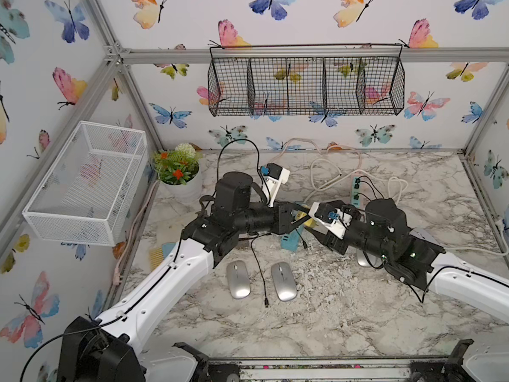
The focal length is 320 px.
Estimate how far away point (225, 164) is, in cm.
120.4
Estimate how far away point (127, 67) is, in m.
0.979
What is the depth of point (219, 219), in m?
0.608
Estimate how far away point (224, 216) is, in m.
0.600
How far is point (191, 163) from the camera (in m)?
1.012
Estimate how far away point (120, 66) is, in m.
0.949
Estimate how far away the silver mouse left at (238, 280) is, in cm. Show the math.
Physical size ≈ 10.7 cm
Opposite edges: (235, 260), (242, 299)
Apparent size = √((242 − 235)² + (299 − 260)²) = 40 px
Distance from the camera = focal length × physical size ÷ apparent size = 320 × 10.7 ÷ 40 = 85.6 cm
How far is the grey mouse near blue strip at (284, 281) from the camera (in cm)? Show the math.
Physical size ≈ 11.1 cm
Opposite edges: (279, 261), (289, 301)
Apparent size = √((289 − 279)² + (301 − 261)²) = 41 px
Distance from the camera = focal length × physical size ÷ apparent size = 320 × 11.1 ÷ 41 = 86.6 cm
